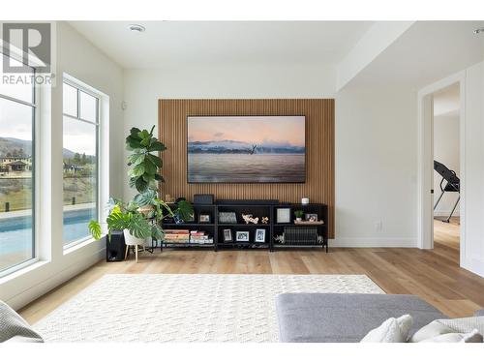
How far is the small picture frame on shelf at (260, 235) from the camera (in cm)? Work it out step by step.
Endpoints: (260, 228), (260, 242)
Actual span ≈ 20.7 cm
Apparent span = 242 - 228 = 14 px
Focal length ≈ 360 px
Depth = focal length * actual span / apparent span = 360 * 20.7 / 14 = 532.3 cm
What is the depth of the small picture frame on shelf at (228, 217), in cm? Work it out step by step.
Endpoints: (218, 217), (236, 217)
Actual span ≈ 27.0 cm
Apparent span = 236 - 218 = 18 px
Depth = focal length * actual span / apparent span = 360 * 27.0 / 18 = 540.0 cm
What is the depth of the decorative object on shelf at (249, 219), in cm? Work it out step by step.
Endpoints: (242, 218), (259, 219)
Actual span ≈ 24.8 cm
Apparent span = sqrt((259 - 242)^2 + (219 - 218)^2) = 17 px
Depth = focal length * actual span / apparent span = 360 * 24.8 / 17 = 525.2 cm
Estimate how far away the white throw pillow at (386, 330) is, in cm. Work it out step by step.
Endpoints: (361, 338), (408, 337)
Actual span ≈ 12.8 cm
Apparent span = sqrt((408 - 361)^2 + (338 - 337)^2) = 47 px
Depth = focal length * actual span / apparent span = 360 * 12.8 / 47 = 98.0 cm
